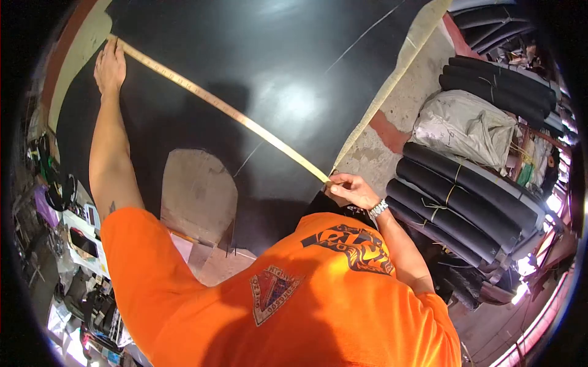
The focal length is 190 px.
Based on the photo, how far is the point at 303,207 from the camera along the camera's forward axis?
49.1 centimetres

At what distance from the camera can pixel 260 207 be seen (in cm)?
45.9

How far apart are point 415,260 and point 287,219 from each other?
33.9cm

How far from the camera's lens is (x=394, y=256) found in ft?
1.240

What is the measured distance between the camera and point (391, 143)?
1.457 meters

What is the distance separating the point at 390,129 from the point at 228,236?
4.954 feet

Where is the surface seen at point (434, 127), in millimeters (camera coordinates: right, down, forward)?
(1098, -500, 1136)

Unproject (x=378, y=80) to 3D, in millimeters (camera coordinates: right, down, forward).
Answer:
(207, -280, 383)

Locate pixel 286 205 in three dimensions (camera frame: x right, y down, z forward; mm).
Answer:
(-24, 38, 475)

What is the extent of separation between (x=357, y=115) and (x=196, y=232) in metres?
0.517

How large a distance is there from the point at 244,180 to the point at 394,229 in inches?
14.48

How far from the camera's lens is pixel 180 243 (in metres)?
0.473

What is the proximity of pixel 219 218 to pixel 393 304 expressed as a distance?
420 millimetres

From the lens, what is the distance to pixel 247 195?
44.1 centimetres

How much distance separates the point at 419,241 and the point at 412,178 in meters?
0.902

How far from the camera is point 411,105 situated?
1.324 m

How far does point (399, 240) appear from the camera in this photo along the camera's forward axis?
37.6cm

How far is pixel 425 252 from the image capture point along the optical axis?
2.005 metres
